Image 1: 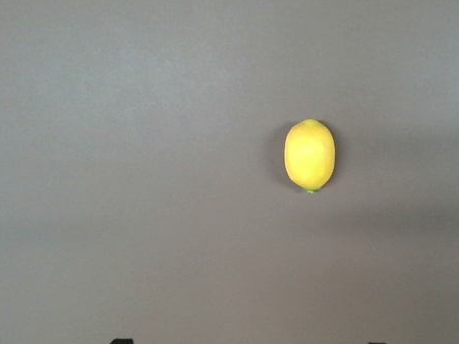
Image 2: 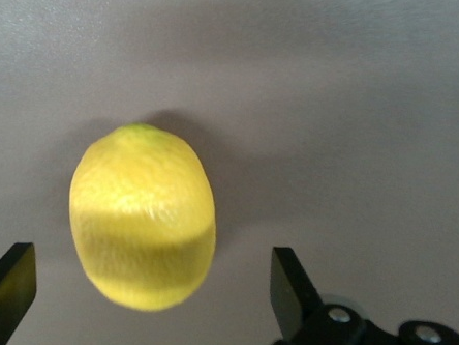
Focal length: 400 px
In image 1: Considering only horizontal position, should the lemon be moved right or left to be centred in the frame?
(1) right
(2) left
2
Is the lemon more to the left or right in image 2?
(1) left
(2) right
1
